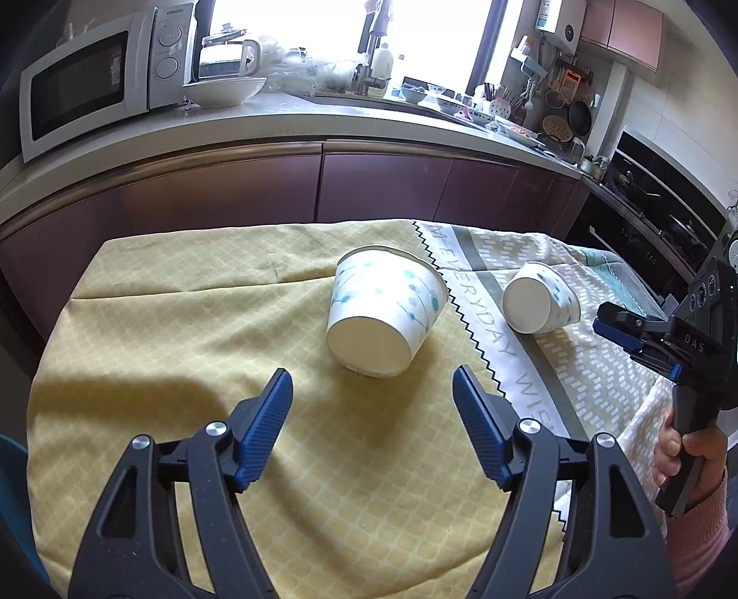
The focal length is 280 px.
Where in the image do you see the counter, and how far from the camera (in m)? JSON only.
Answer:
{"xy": [295, 111], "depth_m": 0.391}

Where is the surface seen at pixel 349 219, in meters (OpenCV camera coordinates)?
(-0.047, -0.164, 0.581)

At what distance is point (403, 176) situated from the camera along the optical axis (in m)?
0.574

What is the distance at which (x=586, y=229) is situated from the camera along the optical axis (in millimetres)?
1151

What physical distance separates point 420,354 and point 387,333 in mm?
63

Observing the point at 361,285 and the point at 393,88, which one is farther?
the point at 393,88

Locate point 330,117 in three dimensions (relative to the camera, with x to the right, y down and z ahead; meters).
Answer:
(-0.069, -0.304, 0.407)

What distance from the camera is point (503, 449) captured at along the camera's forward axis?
69 millimetres

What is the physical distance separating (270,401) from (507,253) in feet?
1.068

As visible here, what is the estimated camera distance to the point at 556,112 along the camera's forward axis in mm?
1269

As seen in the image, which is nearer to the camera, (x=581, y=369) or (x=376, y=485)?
(x=376, y=485)

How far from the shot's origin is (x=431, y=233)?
1.012ft

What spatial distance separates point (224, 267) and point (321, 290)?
0.287 ft

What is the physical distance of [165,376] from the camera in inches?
5.02

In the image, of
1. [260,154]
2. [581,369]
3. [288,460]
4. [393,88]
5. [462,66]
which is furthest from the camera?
[462,66]

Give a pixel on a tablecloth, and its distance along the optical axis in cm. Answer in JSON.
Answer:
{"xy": [185, 350], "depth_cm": 15.1}

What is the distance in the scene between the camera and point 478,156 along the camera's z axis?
65.5 centimetres

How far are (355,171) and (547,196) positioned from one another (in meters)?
0.972

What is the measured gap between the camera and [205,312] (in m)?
0.181
